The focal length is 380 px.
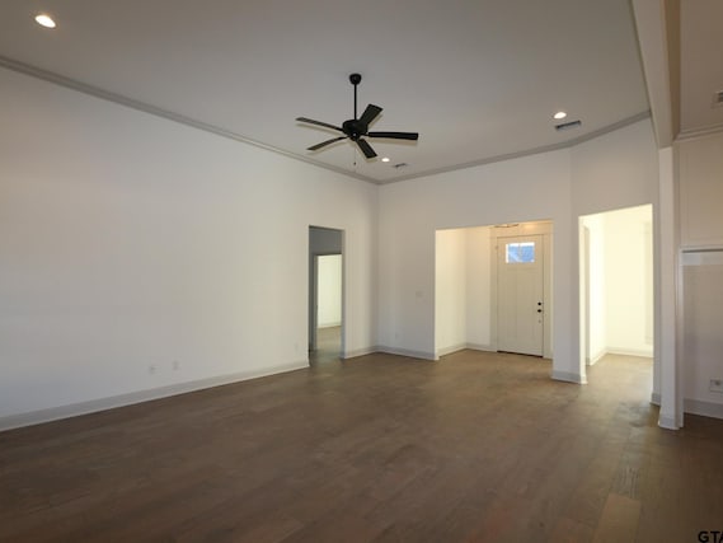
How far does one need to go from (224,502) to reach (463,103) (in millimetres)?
4527

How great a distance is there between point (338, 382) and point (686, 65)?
16.4 ft

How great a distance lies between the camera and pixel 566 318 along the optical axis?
5649 millimetres

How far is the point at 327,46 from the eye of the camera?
3.34 meters

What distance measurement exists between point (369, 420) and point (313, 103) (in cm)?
362

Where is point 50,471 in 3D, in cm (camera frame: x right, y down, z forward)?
(-244, 156, 291)

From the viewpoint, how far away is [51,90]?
388cm

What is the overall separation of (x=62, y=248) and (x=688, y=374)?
7.00 m

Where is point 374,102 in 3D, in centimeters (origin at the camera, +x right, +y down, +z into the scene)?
(14, -195, 436)

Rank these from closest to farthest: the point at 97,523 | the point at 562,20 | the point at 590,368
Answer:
the point at 97,523, the point at 562,20, the point at 590,368

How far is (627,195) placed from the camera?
487 cm

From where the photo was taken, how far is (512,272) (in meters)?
7.68

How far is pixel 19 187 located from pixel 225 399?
3.12 metres

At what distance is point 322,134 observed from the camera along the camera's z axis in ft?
17.6

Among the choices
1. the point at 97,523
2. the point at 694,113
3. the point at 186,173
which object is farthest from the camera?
the point at 186,173

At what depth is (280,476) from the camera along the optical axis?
2898 millimetres

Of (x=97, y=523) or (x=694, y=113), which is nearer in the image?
(x=97, y=523)

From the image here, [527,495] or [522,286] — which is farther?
[522,286]

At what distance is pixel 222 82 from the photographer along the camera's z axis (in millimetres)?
3965

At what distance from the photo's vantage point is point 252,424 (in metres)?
3.93

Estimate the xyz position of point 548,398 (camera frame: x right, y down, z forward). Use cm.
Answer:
(237, 161, 484)

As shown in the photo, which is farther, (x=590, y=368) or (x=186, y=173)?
(x=590, y=368)

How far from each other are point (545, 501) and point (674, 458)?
153cm
